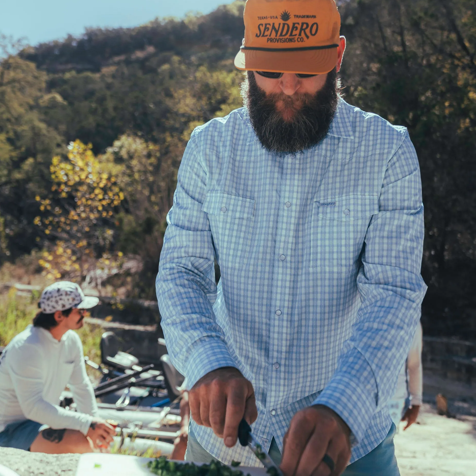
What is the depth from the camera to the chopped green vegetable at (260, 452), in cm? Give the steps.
Edge pixels: (257, 442), (265, 463)
True span across the line of sight ≈ 4.6 cm
Span in pixels = √((265 − 257)² + (463 − 442)²) = 22 px
Focal length ≈ 570 px
Distance from the camera = focal length × true span / span in pixels = 570 × 4.6 / 22 = 119.2 cm
